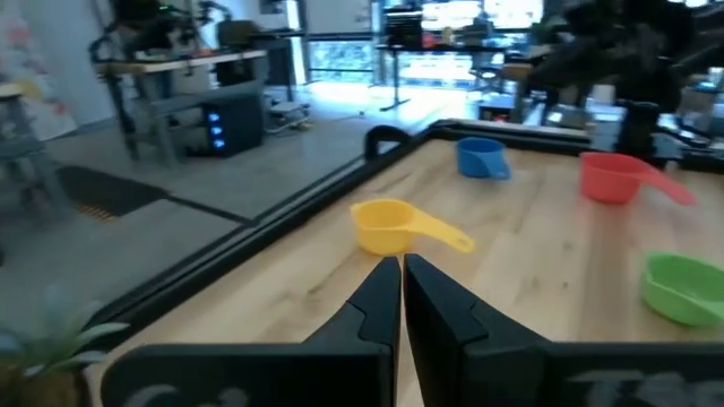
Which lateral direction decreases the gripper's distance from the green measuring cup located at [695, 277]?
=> right
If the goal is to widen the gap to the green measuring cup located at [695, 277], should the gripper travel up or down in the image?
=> up
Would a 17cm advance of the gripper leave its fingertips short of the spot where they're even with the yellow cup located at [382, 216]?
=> yes
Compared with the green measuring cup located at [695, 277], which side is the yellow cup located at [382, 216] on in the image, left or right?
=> left
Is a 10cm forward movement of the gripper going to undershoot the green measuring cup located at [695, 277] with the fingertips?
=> yes
